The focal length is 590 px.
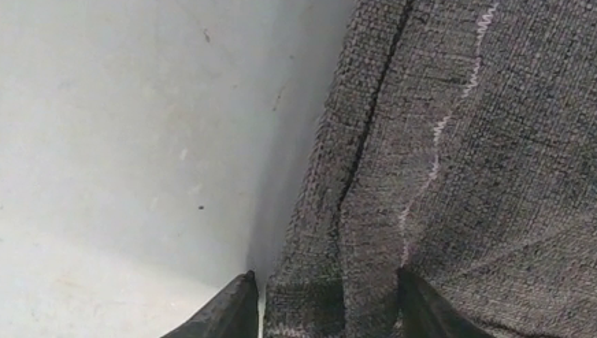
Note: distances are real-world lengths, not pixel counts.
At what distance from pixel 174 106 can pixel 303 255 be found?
0.044 m

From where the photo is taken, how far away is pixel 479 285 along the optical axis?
14.6cm

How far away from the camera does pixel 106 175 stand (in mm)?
141

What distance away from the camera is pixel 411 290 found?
12.6cm

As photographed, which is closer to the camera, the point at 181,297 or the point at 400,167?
the point at 400,167

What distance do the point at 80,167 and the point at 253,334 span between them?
0.183 feet

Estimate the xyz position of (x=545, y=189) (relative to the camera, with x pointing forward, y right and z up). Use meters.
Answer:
(0.134, 0.057, -0.005)

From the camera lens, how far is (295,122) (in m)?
0.135

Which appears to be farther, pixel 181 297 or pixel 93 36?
pixel 181 297

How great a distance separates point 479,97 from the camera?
127mm

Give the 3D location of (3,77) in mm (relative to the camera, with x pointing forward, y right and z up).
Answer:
(133, -63, 19)

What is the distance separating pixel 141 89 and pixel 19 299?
67 millimetres

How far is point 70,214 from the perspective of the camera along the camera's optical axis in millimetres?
145

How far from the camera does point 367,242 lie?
5.36 inches

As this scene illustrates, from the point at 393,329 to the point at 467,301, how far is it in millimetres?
21

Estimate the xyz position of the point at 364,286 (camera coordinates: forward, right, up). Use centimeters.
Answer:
(14.0, 1.6, -2.8)

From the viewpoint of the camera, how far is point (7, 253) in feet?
0.491

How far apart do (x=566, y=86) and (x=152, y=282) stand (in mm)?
109

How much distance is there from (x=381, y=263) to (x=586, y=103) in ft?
0.191

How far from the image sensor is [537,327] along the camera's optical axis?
15.0 centimetres

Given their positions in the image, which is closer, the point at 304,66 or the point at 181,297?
the point at 304,66
